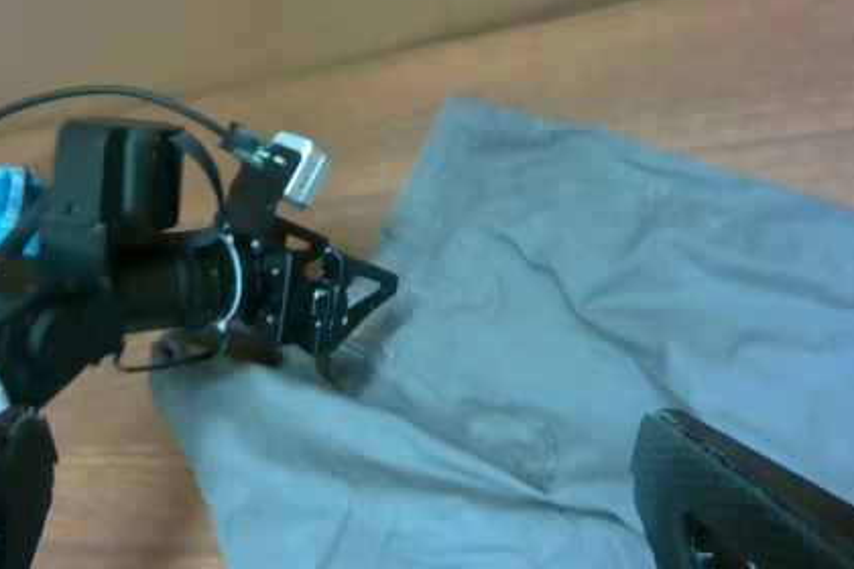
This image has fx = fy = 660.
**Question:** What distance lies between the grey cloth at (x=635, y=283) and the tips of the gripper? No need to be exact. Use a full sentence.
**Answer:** The straight-line distance between the gripper tips and the grey cloth is 45 cm.

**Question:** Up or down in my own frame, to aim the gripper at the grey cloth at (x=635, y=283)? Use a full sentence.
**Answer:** To aim directly at the grey cloth at (x=635, y=283), the end effector must shift, in its own frame, down.

